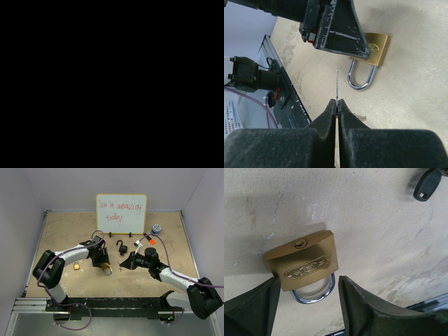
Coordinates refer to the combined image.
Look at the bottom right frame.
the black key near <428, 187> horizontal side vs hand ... right
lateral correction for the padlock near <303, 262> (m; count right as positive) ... -0.006
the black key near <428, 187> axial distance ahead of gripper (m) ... 0.061
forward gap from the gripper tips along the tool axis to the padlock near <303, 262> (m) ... 0.006
